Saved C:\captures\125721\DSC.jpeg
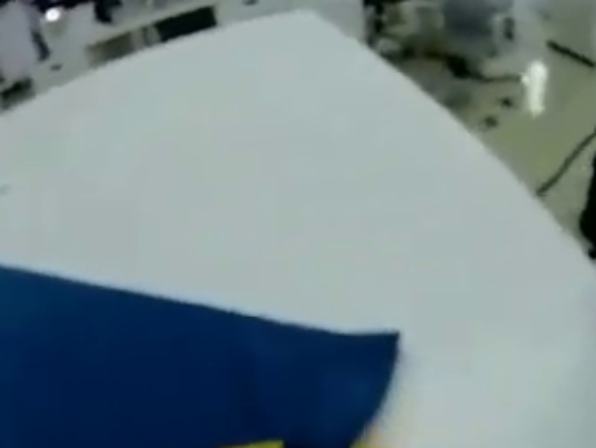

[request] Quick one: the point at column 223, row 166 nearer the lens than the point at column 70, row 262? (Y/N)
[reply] N
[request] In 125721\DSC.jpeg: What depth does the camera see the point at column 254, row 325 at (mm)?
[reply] 164
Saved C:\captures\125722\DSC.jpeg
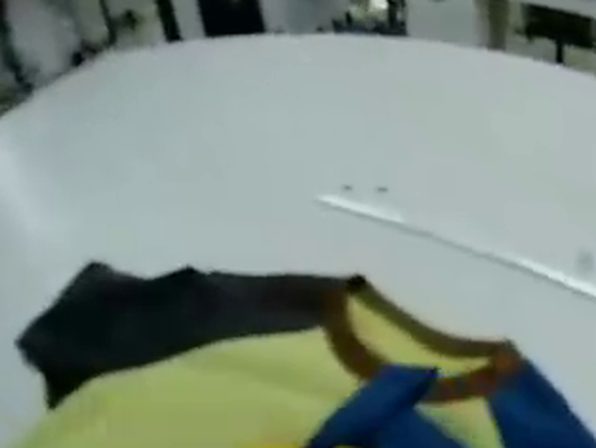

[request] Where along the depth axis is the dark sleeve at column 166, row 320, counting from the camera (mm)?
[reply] 293
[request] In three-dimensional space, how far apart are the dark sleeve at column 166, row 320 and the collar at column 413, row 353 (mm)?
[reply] 186
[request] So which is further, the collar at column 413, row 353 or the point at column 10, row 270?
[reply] point at column 10, row 270
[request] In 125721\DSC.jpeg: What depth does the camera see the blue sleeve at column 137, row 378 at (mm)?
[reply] 150
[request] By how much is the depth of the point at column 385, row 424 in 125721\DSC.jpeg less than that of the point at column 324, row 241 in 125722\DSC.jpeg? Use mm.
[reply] 221
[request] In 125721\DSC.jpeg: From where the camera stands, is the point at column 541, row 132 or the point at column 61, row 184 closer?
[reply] point at column 61, row 184
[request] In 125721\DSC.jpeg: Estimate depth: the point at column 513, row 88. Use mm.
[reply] 2313
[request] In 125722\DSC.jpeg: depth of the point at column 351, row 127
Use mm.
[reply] 509
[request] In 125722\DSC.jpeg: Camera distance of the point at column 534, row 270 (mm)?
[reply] 276
